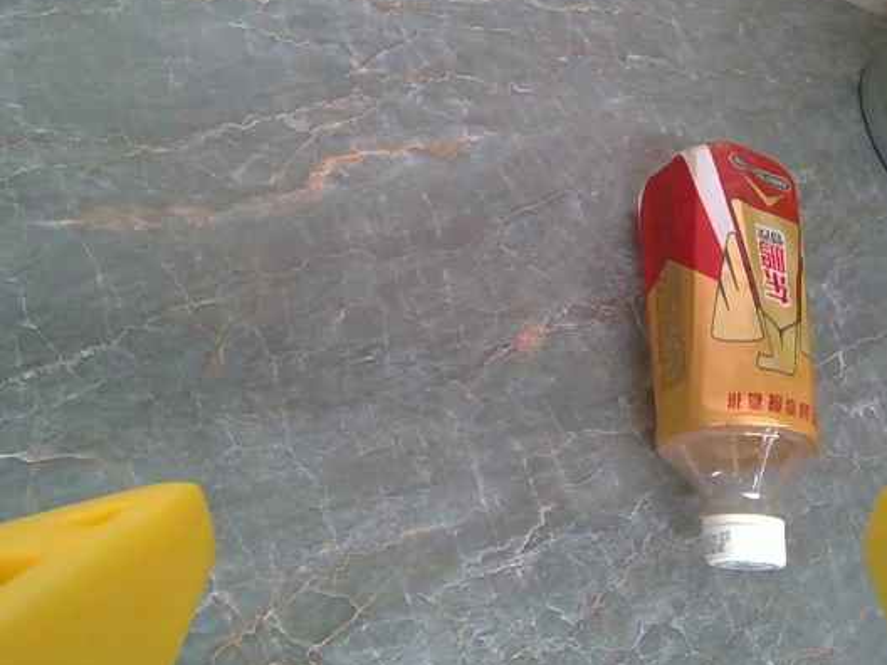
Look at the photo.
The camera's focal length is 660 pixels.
Operator: distance from camera to the bottle seen at (x=718, y=210)? (in m)
Robot: ~0.289 meters
Operator: Tell me the sideways distance I'd have to cover to line up with the bottle seen at (x=718, y=210). (in m)
Robot: Right: 0.078 meters
